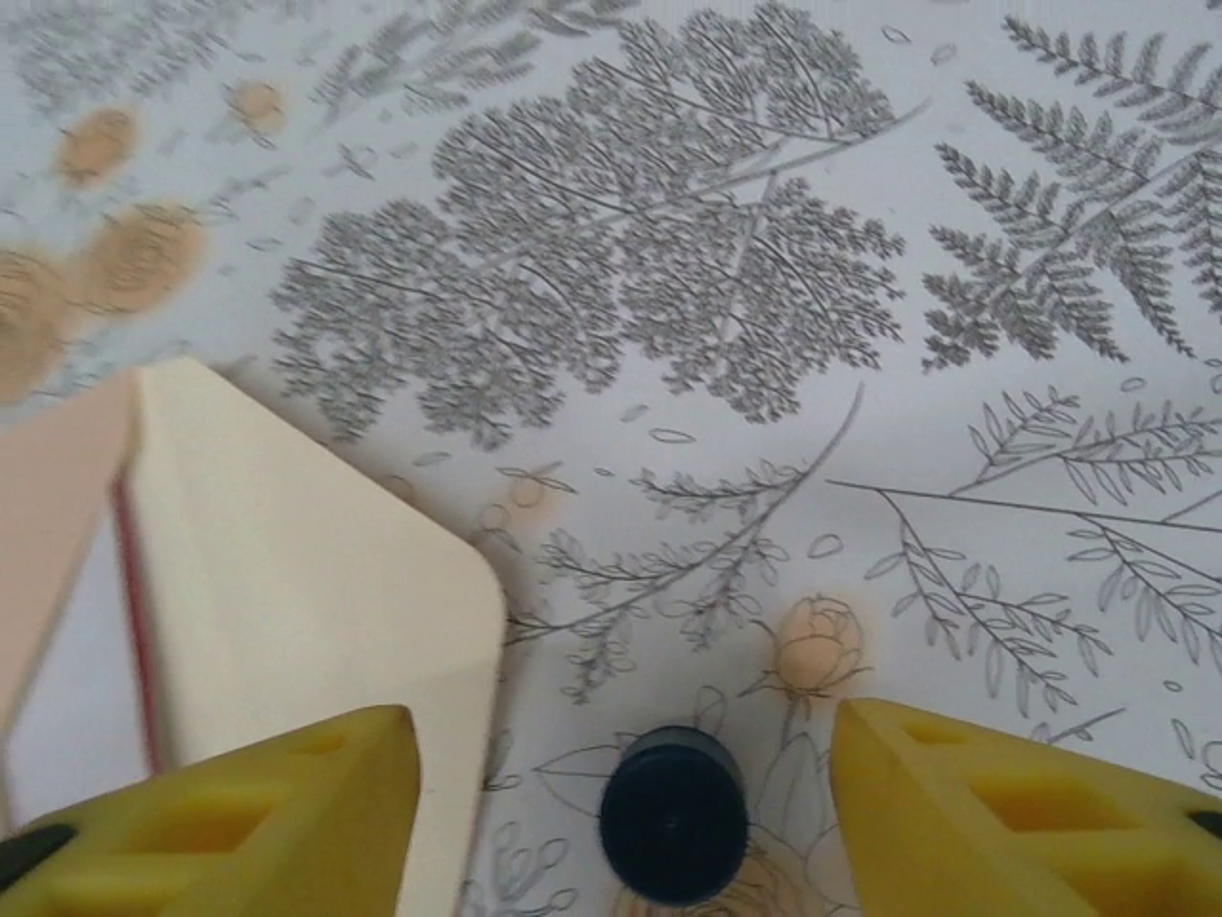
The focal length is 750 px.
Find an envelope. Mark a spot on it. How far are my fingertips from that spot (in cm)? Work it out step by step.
Where the fingertips would meet: pixel (626, 742), depth: about 9.3 cm
Envelope: pixel (302, 600), depth: about 15.9 cm
Ahead = object depth - fingertip depth = 15.9 - 9.3 = 6.6 cm
Right of the fingertips: about -6.8 cm
Down from the fingertips: about -0.5 cm
Distance = sqrt(ahead^2 + right^2 + down^2) = sqrt(6.6^2 + (-6.8)^2 + (-0.5)^2) = 9.5 cm
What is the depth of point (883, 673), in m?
0.144
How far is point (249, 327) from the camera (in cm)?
17.8
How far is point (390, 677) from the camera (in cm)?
15.2
